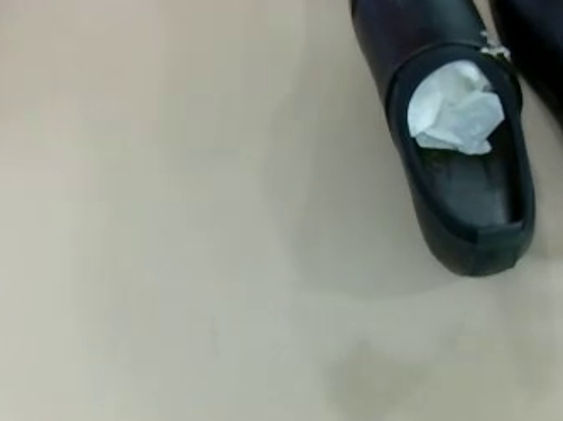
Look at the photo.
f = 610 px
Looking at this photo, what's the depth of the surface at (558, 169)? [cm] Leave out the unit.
39.9

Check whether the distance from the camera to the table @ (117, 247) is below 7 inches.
No

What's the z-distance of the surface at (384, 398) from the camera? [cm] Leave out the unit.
39.8

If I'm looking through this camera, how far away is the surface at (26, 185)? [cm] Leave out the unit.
46.4

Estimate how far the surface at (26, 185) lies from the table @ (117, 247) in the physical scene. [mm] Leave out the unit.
98

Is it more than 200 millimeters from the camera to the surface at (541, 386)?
Yes

